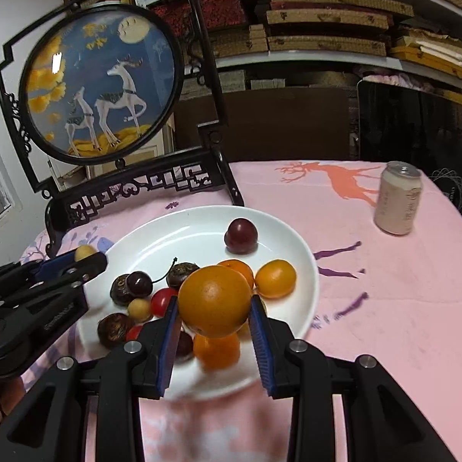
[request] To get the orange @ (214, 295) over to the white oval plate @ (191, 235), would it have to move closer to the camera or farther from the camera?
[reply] farther
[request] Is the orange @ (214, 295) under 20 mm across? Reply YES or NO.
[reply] NO
